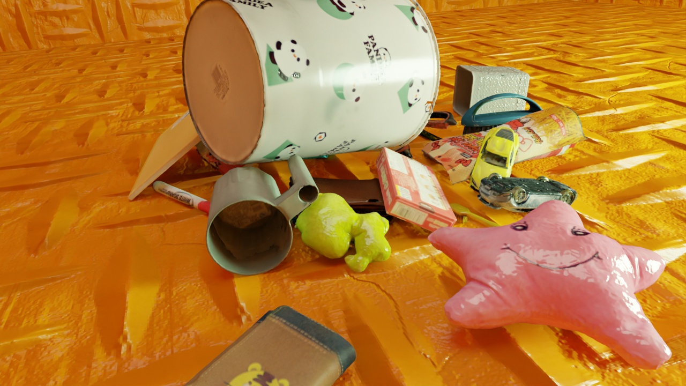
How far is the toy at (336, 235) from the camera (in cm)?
51.2
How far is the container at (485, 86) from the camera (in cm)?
92.9
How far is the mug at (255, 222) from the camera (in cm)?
51.9
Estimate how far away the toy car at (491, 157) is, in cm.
64.0
